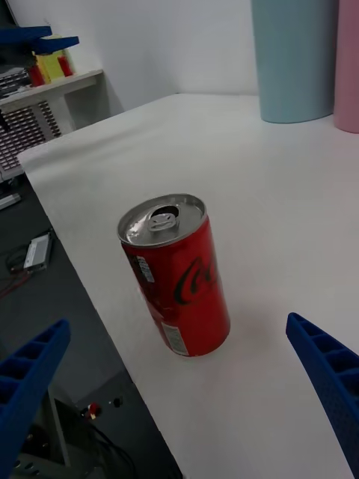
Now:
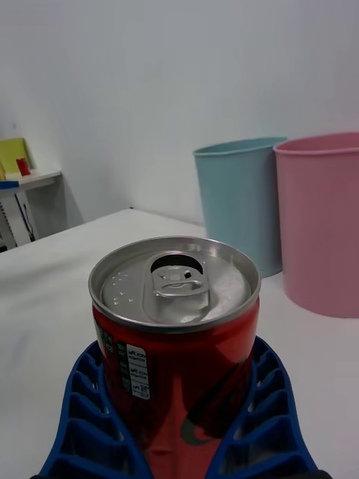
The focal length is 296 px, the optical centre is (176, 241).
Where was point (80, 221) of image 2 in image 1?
hidden
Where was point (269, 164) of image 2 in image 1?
out of view
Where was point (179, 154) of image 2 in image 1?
[229, 14]
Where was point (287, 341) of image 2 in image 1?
[334, 153]
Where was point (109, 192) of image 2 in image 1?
[154, 81]
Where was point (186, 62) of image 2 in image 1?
out of view
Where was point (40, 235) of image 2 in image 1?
hidden
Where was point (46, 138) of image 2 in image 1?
[84, 31]
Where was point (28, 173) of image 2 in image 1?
[71, 73]
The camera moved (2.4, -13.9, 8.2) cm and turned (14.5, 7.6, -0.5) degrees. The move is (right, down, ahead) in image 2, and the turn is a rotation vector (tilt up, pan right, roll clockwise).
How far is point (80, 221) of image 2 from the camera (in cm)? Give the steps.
In image 1: hidden, so can't triangulate
Depth: about 166.9 cm
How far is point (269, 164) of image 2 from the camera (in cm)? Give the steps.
In image 1: out of view, so can't triangulate
Depth: about 43.8 cm
